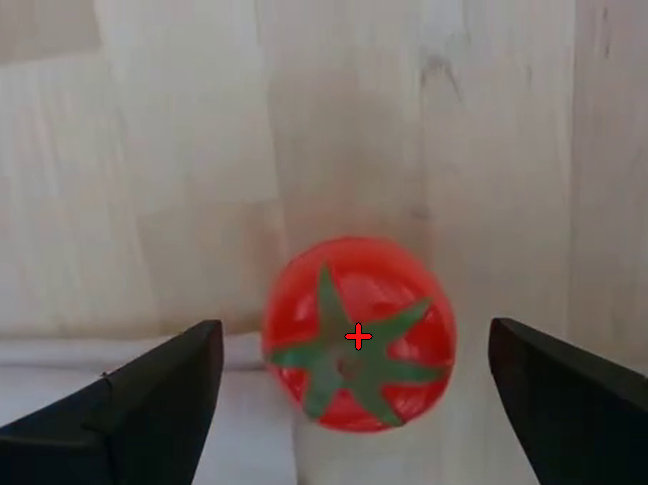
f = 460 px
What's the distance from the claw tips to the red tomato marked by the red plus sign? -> Close to 6 mm.
